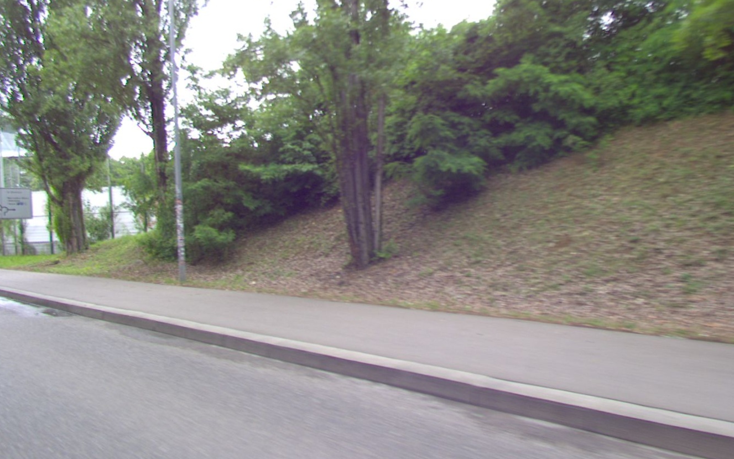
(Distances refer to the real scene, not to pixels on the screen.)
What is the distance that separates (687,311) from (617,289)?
1.27 metres

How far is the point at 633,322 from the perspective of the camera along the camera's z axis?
7.34m

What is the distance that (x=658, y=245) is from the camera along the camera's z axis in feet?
31.1

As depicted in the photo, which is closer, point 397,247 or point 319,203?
point 397,247

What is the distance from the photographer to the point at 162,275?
18.2 m

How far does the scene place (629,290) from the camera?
28.4 ft

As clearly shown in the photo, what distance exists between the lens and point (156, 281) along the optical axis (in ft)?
55.5

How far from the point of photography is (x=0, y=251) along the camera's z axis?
134 ft

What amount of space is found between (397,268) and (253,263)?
6.13 meters

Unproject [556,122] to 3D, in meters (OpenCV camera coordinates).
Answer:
(5.15, -2.81, 14.70)

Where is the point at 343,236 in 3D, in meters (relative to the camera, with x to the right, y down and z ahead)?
(-0.65, 0.18, 15.83)

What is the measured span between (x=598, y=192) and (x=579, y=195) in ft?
1.28

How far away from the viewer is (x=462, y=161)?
1369 cm

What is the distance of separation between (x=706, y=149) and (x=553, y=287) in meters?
5.18

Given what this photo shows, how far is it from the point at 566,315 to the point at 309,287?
6208 mm

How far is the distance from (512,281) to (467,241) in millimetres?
2503

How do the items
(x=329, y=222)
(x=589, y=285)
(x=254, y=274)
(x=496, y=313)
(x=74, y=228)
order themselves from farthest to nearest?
(x=74, y=228), (x=329, y=222), (x=254, y=274), (x=589, y=285), (x=496, y=313)

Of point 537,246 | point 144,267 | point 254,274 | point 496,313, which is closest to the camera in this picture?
point 496,313

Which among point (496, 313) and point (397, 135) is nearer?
point (496, 313)

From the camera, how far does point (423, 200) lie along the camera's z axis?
1393 cm

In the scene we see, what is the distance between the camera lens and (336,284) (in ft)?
41.1

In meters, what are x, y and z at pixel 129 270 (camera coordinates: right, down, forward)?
(-8.64, 1.46, 20.69)

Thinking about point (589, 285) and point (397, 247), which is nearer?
point (589, 285)
